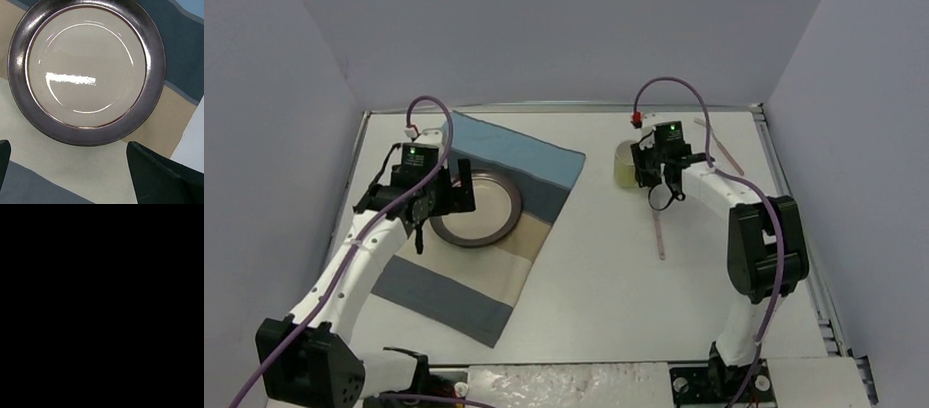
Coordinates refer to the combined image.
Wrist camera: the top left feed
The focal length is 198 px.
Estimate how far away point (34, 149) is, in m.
0.306
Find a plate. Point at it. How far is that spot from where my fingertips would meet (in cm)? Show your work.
Where the fingertips would meet: at (68, 145), depth ≈ 14.9 cm
Plate: at (85, 68), depth ≈ 29.1 cm
Ahead = object depth − fingertip depth = 29.1 − 14.9 = 14.2 cm
Right of the fingertips ≈ 2.0 cm
Down from the fingertips ≈ -9.6 cm
Distance = √(ahead² + right² + down²) = √(14.2² + 2.0² + (-9.6)²) = 17.3 cm
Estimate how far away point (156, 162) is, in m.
0.098
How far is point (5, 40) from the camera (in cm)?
28.7
